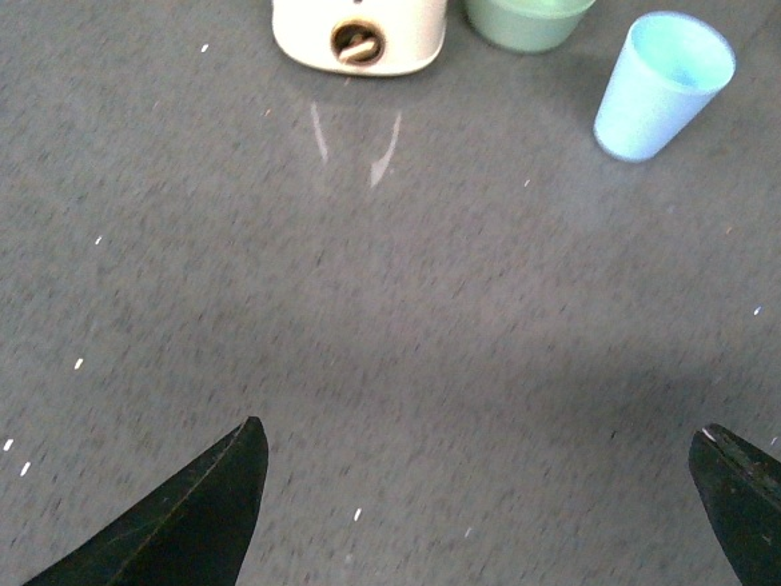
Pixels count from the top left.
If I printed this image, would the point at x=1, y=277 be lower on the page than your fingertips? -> No.
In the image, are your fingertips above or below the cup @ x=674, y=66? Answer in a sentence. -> The fingertips appear below the cup @ x=674, y=66 in the image.
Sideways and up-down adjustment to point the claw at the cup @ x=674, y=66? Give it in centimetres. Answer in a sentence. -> To line the gripper up with the cup @ x=674, y=66, it should move 17.7 cm to the right and 4.2 cm up.
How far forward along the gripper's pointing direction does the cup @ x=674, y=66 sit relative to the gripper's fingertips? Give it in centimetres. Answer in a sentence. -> The axial distance from the jaws to the cup @ x=674, y=66 is 36.1 cm.
